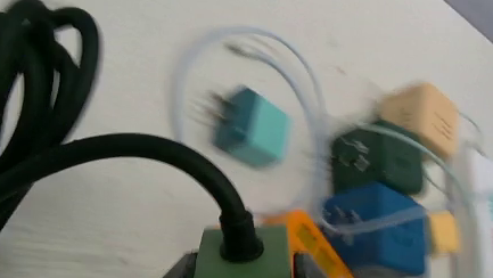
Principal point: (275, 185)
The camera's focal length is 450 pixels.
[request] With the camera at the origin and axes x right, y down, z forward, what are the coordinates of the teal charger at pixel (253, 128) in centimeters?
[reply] (-1.4, -3.8, 29.2)
